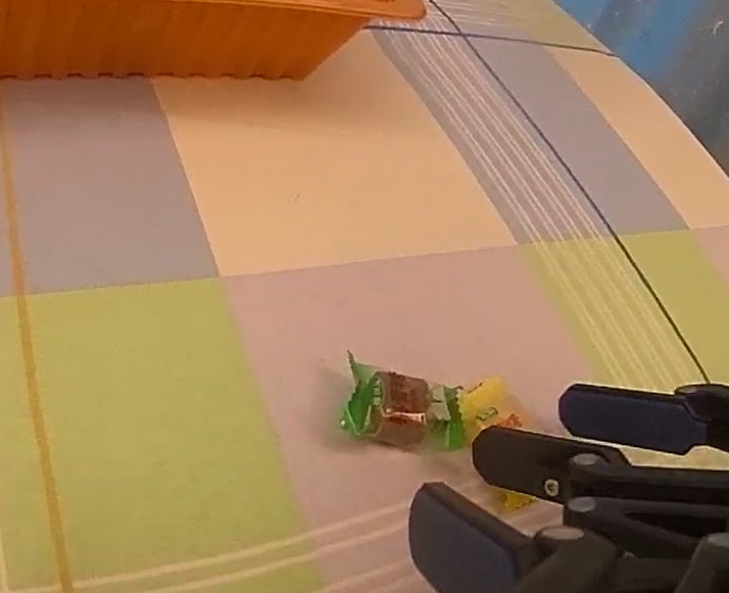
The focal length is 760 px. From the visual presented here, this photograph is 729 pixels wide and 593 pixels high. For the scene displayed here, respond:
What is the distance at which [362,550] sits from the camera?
22.3 cm

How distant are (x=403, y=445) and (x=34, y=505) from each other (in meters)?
0.119

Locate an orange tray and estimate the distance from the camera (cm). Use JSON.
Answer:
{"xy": [98, 43], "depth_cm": 29.7}

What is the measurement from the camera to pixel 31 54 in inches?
11.35

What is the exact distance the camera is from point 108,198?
10.88 inches

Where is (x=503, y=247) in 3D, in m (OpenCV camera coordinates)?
(0.064, -0.022, 0.347)

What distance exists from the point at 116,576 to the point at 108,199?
14.7 centimetres

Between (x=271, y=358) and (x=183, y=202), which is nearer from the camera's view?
(x=271, y=358)

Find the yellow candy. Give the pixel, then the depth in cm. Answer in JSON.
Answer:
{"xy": [491, 399], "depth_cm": 26.7}

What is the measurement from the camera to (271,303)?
0.893 ft

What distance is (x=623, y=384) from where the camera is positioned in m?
0.317

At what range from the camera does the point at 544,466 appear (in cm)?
21.6

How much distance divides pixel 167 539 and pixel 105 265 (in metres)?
0.103

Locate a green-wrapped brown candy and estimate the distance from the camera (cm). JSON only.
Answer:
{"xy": [394, 410], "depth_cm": 24.3}

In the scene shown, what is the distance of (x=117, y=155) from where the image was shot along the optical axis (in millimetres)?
293

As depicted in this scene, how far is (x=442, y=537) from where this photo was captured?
0.130 metres

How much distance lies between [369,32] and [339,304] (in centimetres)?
22.2

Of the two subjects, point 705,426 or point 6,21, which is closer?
point 705,426

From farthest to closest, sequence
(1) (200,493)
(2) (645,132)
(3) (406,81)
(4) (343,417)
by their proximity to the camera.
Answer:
(2) (645,132) → (3) (406,81) → (4) (343,417) → (1) (200,493)

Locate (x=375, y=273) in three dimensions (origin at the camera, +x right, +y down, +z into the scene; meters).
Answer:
(0.004, -0.009, 0.303)
